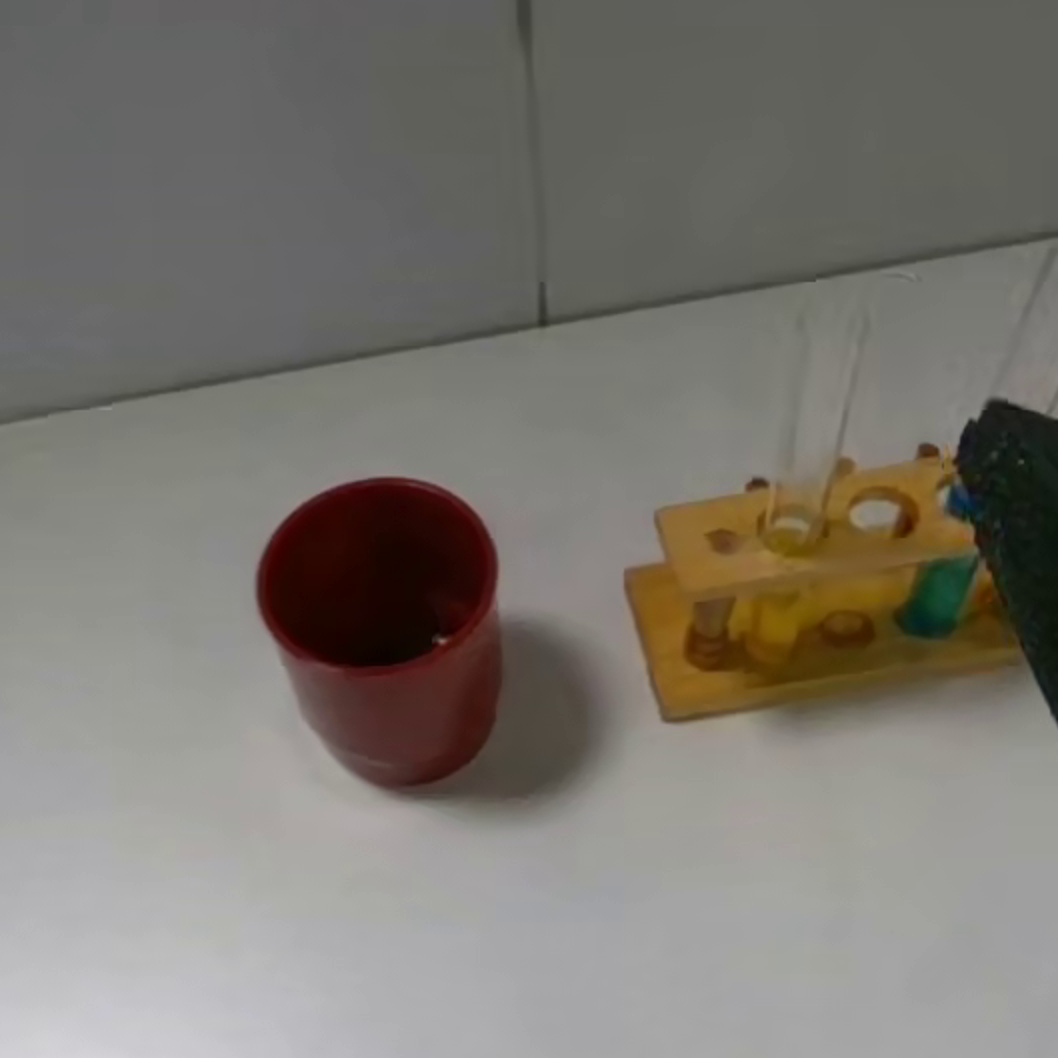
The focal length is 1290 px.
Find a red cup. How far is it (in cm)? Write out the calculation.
Pixel: (381, 567)
Edge pixels: (372, 481), (387, 784)
Size in pixels = sqrt((387 - 372)^2 + (784 - 481)^2) = 303 px
Physical size ≈ 10.9 cm
Depth = focal length * physical size / size in pixels = 1290 * 10.9 / 303 = 46.4 cm
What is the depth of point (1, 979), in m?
0.458
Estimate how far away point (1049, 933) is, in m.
0.415
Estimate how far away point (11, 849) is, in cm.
49.0
